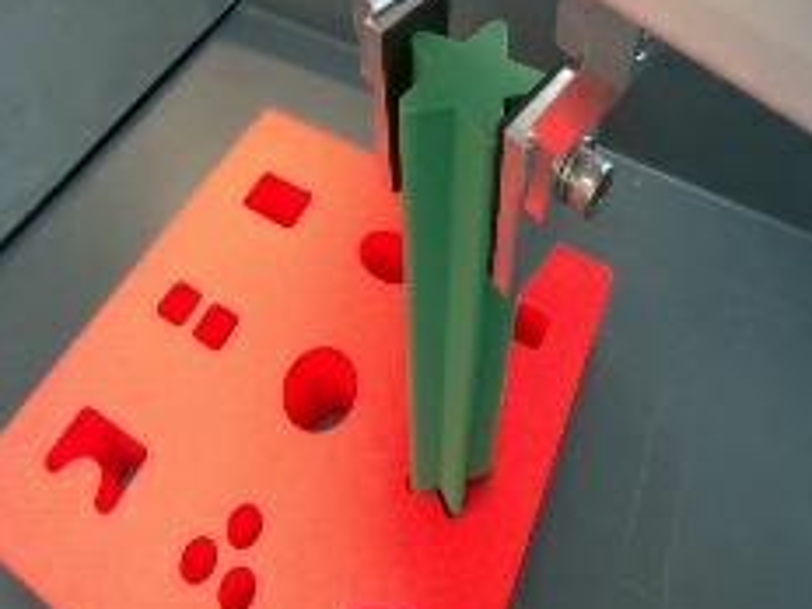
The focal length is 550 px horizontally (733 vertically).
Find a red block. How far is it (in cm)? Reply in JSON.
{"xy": [208, 484], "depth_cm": 23.5}
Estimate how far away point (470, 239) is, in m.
0.137
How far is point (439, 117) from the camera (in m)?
0.126
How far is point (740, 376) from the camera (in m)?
0.315
